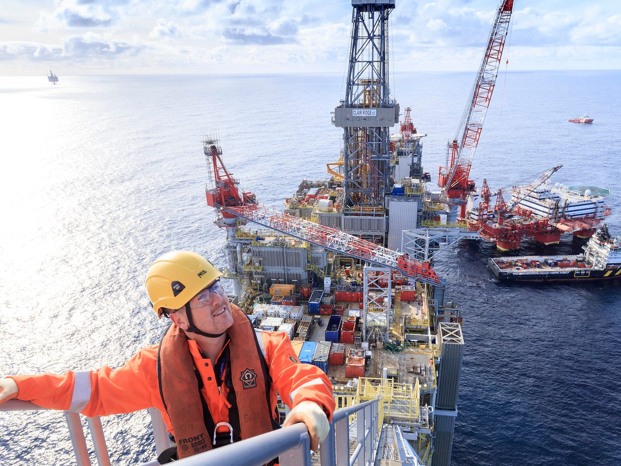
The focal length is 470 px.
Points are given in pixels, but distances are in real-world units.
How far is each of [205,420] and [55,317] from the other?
203 feet

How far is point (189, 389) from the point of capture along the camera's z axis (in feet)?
21.5

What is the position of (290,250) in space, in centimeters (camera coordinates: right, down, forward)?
(-180, 171, 4535)

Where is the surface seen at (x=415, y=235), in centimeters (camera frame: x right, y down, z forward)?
(1158, 26, 5064)

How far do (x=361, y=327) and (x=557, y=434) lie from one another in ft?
68.9

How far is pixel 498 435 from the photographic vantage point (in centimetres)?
4101

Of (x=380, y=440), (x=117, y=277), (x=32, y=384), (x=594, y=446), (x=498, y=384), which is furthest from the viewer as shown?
(x=117, y=277)

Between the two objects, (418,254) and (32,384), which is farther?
(418,254)

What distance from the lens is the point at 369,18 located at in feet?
172

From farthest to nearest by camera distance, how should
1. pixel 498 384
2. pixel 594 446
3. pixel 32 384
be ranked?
1. pixel 498 384
2. pixel 594 446
3. pixel 32 384

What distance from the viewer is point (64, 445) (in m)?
40.1

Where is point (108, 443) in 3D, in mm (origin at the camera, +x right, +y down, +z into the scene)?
(-16393, 17215, 38764)

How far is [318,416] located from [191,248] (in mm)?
73754

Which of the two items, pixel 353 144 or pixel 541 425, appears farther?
pixel 353 144

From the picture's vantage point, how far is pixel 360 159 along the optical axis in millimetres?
54776

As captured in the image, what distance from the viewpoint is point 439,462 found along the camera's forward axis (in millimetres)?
34380

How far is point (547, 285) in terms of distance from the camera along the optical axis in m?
70.7

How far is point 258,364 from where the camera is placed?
648cm

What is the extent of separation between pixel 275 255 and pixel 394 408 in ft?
71.4

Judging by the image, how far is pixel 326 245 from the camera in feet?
139

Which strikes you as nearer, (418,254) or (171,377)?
(171,377)

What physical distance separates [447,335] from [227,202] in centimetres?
2540

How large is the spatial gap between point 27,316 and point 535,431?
60.1 m
